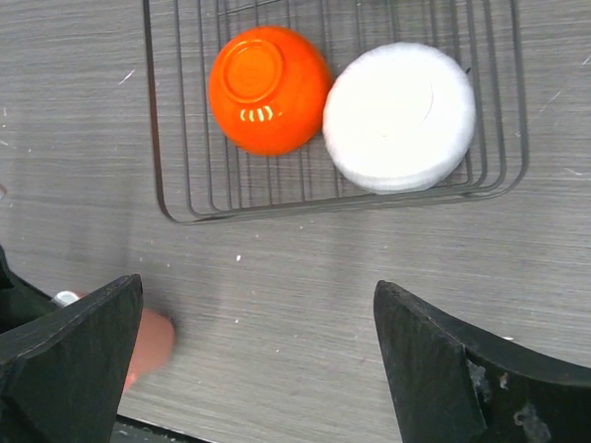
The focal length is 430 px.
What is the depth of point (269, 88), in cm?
33.1
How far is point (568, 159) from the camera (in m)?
0.33
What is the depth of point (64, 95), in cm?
50.6
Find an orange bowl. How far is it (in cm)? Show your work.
Pixel: (271, 74)
Edge pixels: (252, 152), (284, 28)
Span in pixels = √((284 - 252)² + (152 - 28)²) = 128 px
Physical span ≈ 10.3 cm
Distance from the camera = focal length · physical span / span in pixels = 430 · 10.3 / 128 = 34.6 cm
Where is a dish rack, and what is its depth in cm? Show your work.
Pixel: (221, 184)
Edge pixels: (151, 113), (523, 86)
Span in pixels = √((523 - 151)² + (113 - 86)²) = 373 px
Physical span ≈ 35.3 cm
Distance from the camera = focal length · physical span / span in pixels = 430 · 35.3 / 373 = 40.7 cm
